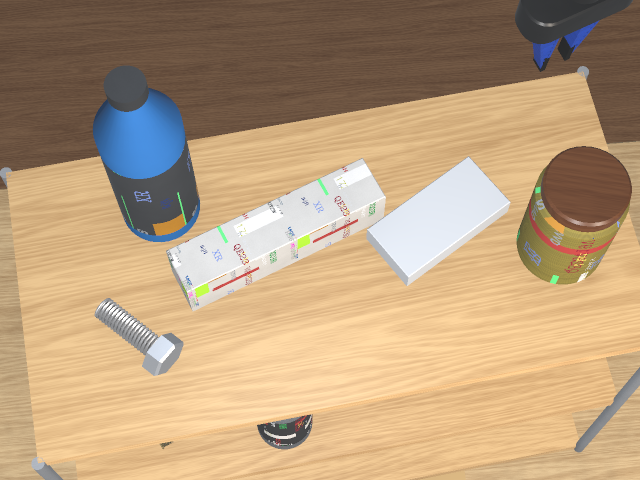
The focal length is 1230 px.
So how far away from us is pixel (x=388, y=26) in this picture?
about 2.277 m
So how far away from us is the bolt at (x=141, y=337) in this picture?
about 0.981 m
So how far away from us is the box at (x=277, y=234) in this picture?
about 0.989 m
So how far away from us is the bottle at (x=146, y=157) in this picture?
about 0.899 m
